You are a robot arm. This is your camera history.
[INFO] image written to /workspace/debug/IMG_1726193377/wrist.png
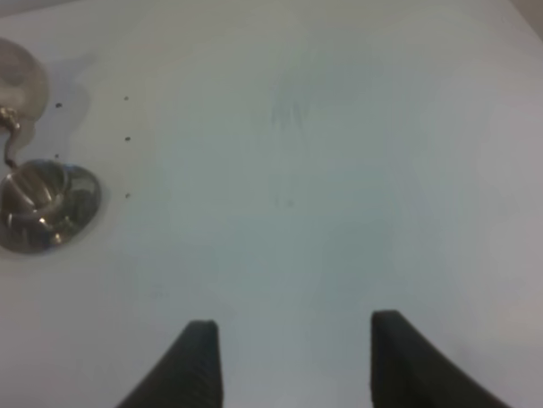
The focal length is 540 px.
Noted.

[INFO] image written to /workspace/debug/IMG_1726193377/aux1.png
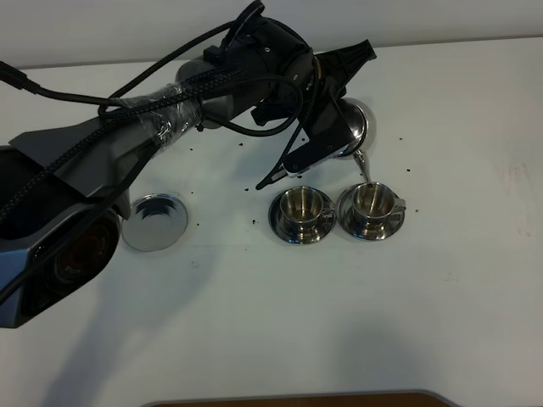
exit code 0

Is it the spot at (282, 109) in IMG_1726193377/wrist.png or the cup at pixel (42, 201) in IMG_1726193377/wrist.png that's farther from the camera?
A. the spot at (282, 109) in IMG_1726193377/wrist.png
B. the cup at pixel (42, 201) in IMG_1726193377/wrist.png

A

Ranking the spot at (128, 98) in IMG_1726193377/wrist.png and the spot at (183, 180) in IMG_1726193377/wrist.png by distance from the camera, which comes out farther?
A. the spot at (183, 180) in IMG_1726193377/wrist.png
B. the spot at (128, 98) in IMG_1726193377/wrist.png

B

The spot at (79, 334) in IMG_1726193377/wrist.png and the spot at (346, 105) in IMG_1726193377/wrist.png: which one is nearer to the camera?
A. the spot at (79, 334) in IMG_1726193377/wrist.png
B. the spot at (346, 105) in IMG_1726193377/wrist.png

A

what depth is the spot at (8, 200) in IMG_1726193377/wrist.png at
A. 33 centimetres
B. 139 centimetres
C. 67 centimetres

A

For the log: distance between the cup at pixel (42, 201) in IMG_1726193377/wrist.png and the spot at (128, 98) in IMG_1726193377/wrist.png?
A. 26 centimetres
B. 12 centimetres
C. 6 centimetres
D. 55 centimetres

B

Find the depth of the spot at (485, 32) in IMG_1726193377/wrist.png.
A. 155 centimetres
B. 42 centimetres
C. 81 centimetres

B

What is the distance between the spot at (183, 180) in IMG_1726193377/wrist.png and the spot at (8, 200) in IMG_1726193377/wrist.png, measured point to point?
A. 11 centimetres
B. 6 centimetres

A

